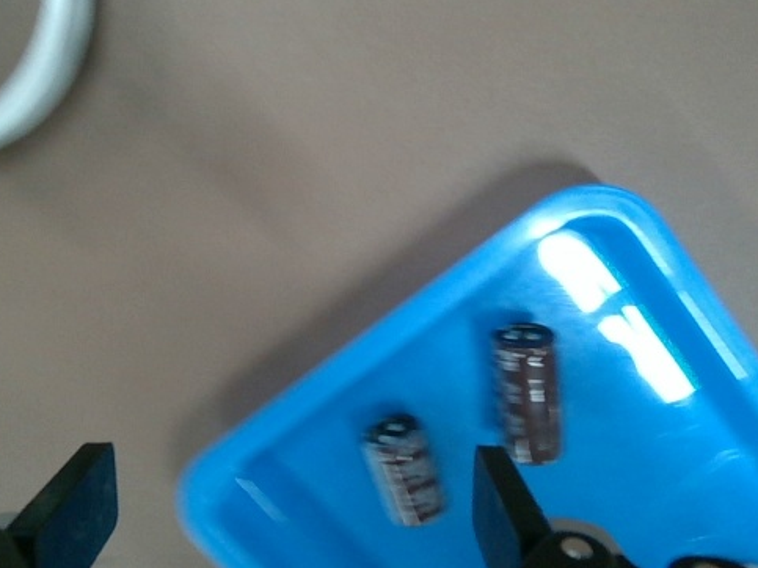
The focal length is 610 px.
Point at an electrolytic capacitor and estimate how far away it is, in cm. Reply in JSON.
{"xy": [524, 344], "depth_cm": 27.5}
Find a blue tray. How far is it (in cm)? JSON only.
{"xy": [692, 460], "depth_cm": 31.3}
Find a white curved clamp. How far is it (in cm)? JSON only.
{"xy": [40, 80], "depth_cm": 25.4}
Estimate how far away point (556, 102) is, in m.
0.27
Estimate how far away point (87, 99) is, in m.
0.28
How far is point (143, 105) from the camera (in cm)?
27.7
